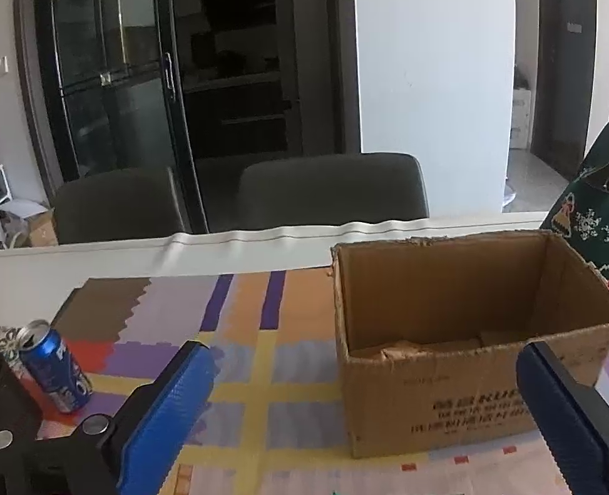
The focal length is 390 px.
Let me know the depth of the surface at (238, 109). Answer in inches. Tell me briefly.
From where the picture was taken, the surface at (238, 109) is about 129.2 in away.
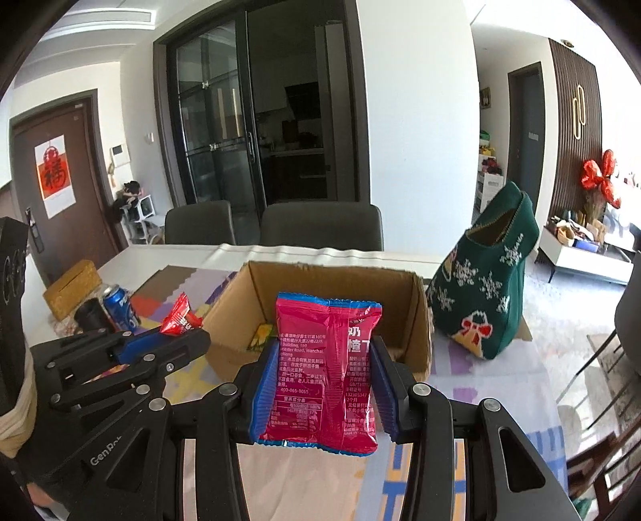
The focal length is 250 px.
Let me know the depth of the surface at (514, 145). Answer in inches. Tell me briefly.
From where the picture was taken, the surface at (514, 145) is about 85.2 in away.
